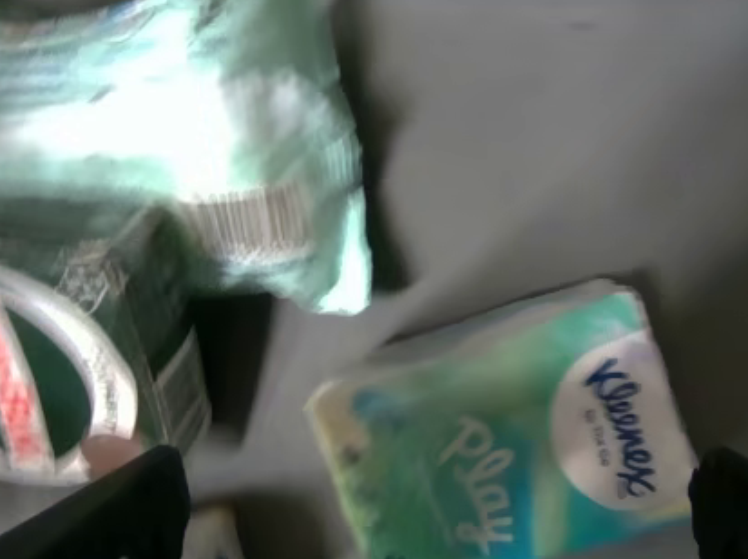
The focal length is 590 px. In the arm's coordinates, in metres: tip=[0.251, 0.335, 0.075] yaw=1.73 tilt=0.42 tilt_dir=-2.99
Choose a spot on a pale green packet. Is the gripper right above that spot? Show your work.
Pale green packet: pixel (504, 438)
Going straight down, the gripper lands at: (429, 431)
Error right in the image ~ 0.016 m
Error up in the image ~ -0.001 m
Image right, in the arm's axes = (cos(yaw), sin(yaw)) = (cos(1.73), sin(1.73)) = (-0.159, 0.987)
Image up, in the arm's axes = (-sin(yaw), cos(yaw)) = (-0.987, -0.159)
Move = error right * image right + error up * image up = 0.016 * (-0.159, 0.987) + (-0.001) * (-0.987, -0.159) = (-0.002, 0.016) m
New position = tip + move = (0.251, 0.335) + (-0.002, 0.016) = (0.249, 0.351) m
Distance to move = sqrt((-0.002)**2 + 0.016**2) = 0.016 m
Lined up (within 0.02 m)? 0.016 < 0.02, so yes
